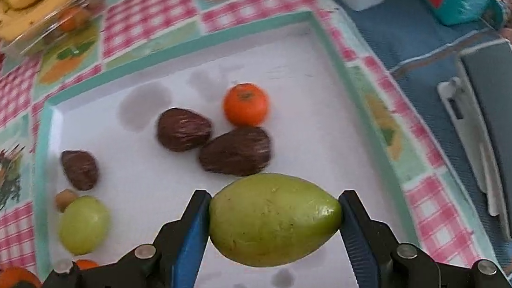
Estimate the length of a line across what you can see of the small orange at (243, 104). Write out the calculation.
True size ≈ 3.4 cm
Edge pixels: (223, 104), (268, 104)
Apparent size = 268 − 223 = 45 px
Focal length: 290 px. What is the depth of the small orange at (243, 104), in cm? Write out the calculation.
Distance from the camera = focal length × true size / apparent size = 290 × 3.4 / 45 = 21.9 cm
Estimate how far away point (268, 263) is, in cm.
10.0
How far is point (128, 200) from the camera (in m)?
0.21
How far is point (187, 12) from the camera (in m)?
0.29
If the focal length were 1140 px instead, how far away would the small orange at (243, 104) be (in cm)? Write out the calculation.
Distance from the camera = focal length × true size / apparent size = 1140 × 3.4 / 45 = 86.1 cm
